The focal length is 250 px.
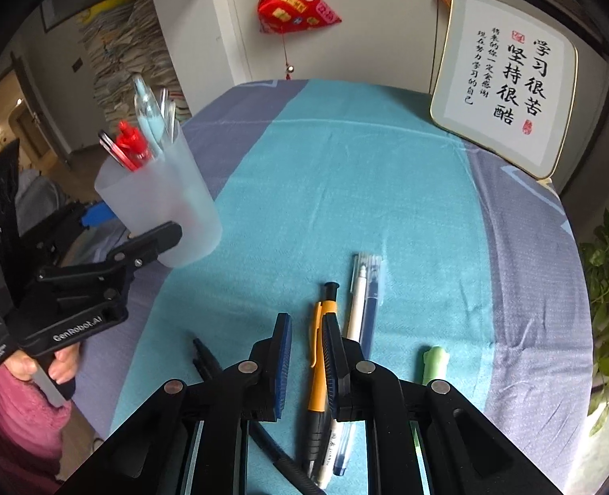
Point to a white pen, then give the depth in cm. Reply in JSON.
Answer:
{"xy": [356, 303], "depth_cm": 14.6}

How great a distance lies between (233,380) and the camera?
0.220ft

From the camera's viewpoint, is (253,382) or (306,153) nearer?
(253,382)

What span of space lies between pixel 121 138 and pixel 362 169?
202 mm

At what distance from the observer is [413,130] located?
0.862 ft

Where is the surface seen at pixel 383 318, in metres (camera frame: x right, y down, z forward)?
(0.050, 0.045, 0.145)

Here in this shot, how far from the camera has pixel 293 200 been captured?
0.212 metres

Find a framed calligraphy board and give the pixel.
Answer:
(506,79)

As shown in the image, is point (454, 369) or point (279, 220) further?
point (279, 220)

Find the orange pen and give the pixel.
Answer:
[318,367]

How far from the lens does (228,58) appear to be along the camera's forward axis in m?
0.522

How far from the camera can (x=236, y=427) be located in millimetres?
48

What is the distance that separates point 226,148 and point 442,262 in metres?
0.265

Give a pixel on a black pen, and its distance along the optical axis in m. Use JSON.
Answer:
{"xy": [207, 359], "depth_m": 0.140}

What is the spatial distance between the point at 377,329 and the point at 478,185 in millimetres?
188

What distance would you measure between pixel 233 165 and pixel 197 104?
0.659m

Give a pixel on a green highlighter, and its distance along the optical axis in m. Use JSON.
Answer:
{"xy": [434, 363], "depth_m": 0.116}

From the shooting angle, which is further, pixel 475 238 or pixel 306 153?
pixel 306 153

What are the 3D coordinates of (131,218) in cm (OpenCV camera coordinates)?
(-11.2, -2.0, 13.0)

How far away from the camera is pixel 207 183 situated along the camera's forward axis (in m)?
0.241

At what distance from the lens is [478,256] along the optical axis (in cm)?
16.1

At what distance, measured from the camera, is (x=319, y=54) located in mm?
497
